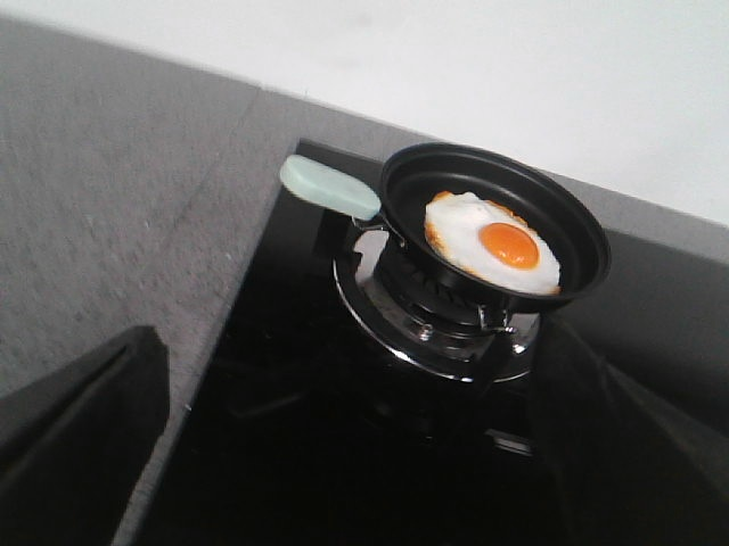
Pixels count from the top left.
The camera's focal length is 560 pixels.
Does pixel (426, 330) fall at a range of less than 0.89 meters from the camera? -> Yes
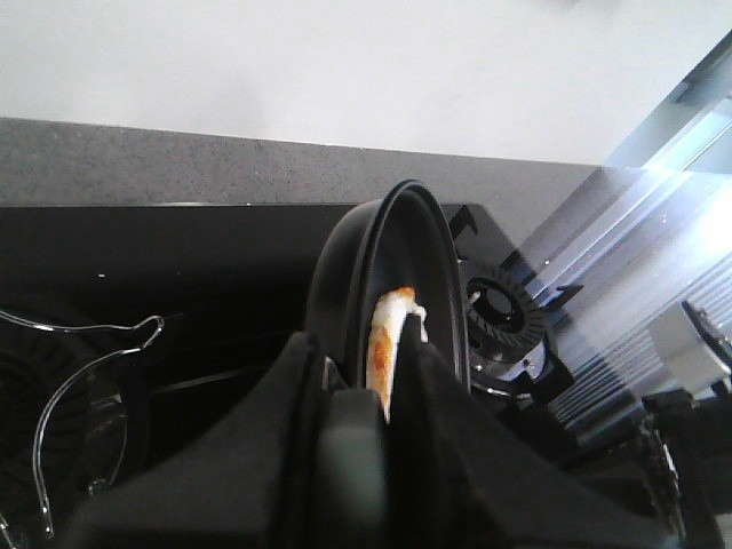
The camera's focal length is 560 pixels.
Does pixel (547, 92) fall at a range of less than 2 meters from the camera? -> Yes
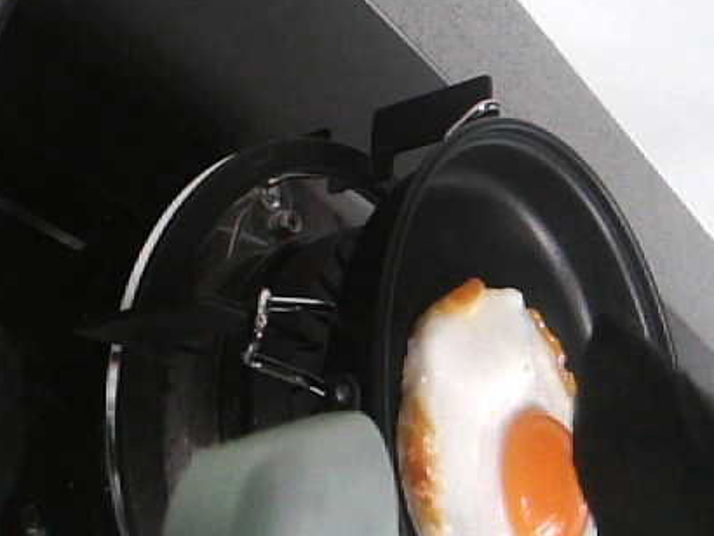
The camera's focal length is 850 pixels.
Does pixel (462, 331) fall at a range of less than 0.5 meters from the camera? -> Yes
